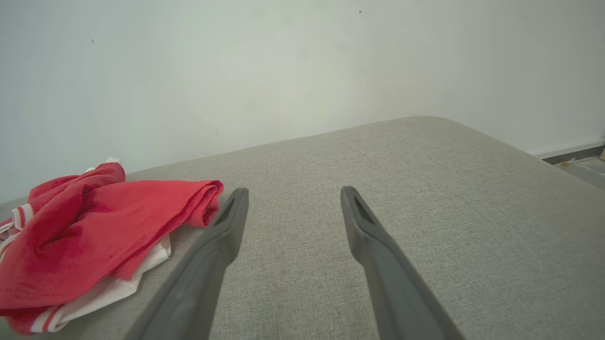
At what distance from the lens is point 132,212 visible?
22.7cm

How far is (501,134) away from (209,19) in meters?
0.831

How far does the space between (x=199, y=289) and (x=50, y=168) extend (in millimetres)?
813

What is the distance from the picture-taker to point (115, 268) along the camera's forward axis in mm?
187

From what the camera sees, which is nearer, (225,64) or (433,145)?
(433,145)

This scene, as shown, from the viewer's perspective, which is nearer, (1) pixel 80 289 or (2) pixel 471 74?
(1) pixel 80 289

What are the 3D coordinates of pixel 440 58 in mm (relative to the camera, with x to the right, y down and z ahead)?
(334, -317, 552)

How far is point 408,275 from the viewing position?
0.067 meters

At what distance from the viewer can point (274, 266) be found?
197 millimetres

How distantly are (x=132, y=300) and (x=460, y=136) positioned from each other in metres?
0.463

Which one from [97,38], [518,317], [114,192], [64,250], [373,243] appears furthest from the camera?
[97,38]

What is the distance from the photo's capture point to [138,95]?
517mm

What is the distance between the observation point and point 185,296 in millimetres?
60

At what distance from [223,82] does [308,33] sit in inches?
8.59

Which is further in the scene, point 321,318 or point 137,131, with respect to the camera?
point 137,131

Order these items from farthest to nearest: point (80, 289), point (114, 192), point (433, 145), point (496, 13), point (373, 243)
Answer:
1. point (496, 13)
2. point (433, 145)
3. point (114, 192)
4. point (80, 289)
5. point (373, 243)

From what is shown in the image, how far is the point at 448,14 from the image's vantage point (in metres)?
0.507

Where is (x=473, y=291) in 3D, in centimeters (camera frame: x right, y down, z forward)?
(11.8, 7.3, 15.7)

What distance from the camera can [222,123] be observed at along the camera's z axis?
22.54 inches

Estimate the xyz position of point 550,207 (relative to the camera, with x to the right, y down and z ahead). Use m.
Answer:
(0.232, 0.018, 0.207)

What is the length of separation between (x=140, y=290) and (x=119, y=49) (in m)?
0.536

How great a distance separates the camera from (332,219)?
0.231m

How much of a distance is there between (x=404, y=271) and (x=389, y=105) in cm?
61.4
